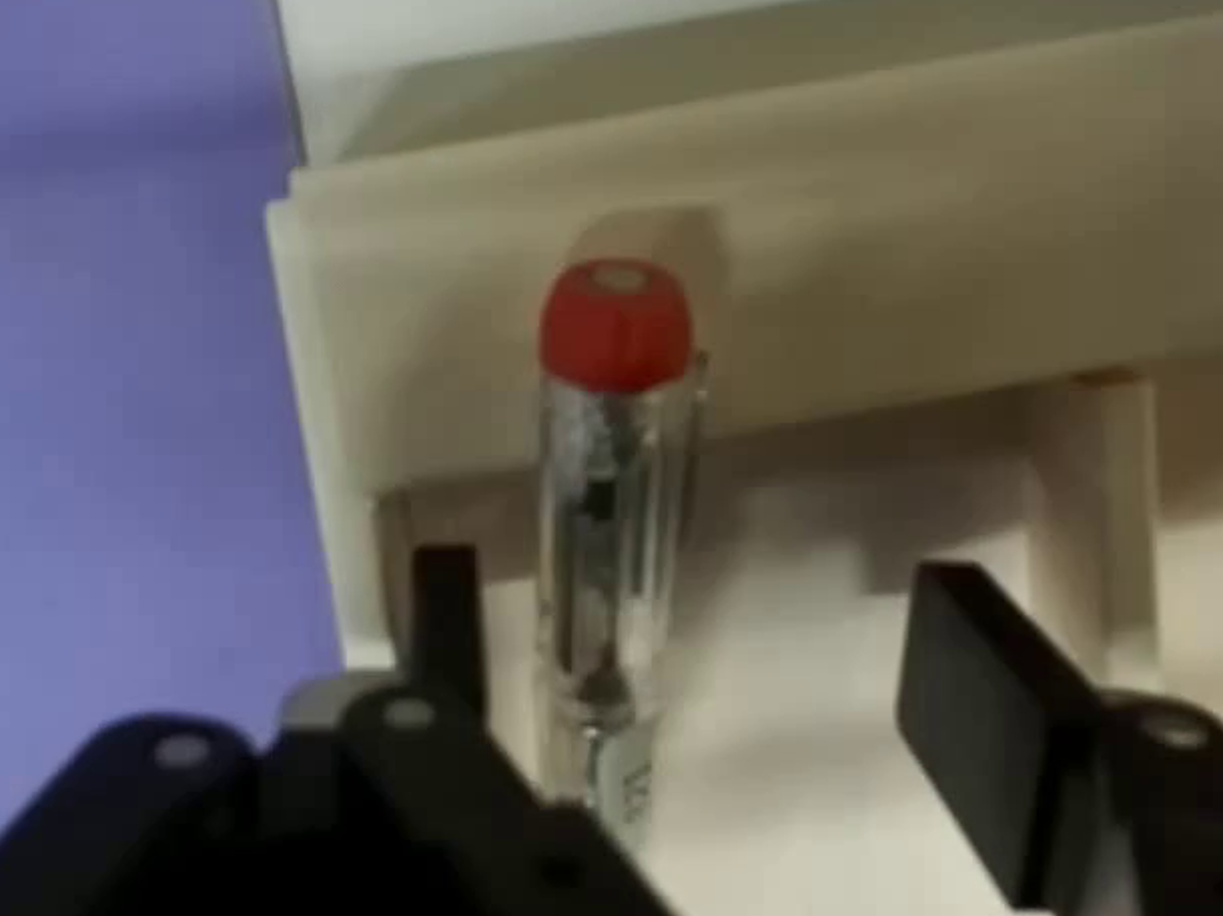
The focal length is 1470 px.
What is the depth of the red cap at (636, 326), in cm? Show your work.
Physical span: about 1.5 cm
Edges: (540, 326), (690, 326)
Span in the image = 690 - 540 = 150 px
Distance from the camera = focal length * physical span / span in the image = 1470 * 1.5 / 150 = 14.7 cm
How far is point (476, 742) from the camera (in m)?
0.12
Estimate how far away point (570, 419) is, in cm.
15.6
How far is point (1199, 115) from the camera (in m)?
0.15
